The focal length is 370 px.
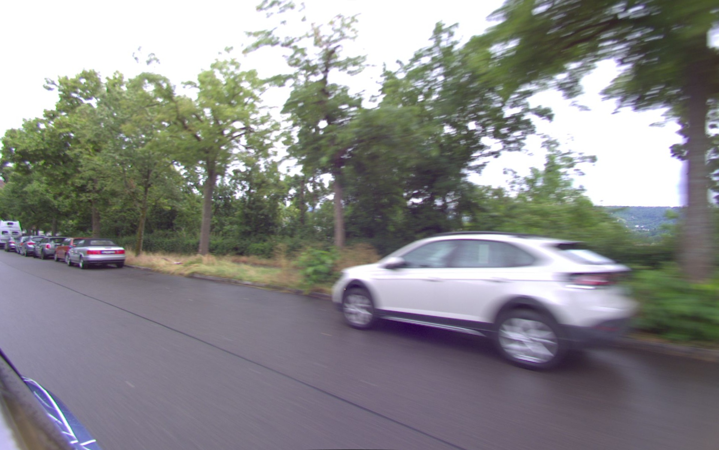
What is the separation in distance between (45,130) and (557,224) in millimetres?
31100

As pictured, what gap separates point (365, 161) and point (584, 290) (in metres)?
7.46

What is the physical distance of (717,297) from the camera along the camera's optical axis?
4.86 metres

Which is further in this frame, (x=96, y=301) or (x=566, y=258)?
(x=96, y=301)

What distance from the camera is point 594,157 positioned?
702 inches

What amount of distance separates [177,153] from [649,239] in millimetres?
16116

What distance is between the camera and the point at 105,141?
19.6 metres

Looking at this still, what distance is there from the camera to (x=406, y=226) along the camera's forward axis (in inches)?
547

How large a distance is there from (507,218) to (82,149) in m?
23.8

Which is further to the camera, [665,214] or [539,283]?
[665,214]

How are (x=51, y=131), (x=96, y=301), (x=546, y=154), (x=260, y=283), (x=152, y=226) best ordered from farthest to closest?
1. (x=152, y=226)
2. (x=51, y=131)
3. (x=546, y=154)
4. (x=260, y=283)
5. (x=96, y=301)

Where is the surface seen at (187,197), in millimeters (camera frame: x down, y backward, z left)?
(-1700, -25298, 11300)

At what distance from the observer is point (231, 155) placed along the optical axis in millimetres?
14555

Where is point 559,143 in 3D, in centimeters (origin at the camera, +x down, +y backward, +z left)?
(-347, -1675, -920)

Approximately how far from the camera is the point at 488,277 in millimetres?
4470

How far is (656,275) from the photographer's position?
18.7ft

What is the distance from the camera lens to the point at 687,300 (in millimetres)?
4695

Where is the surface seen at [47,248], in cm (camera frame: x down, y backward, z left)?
(153, -2354, 1931)

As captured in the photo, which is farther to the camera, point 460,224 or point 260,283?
point 460,224

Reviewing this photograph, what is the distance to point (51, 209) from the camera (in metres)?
33.7

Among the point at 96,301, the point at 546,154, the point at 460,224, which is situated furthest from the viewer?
the point at 546,154

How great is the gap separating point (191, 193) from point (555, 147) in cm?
2558

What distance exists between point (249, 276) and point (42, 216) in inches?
1418
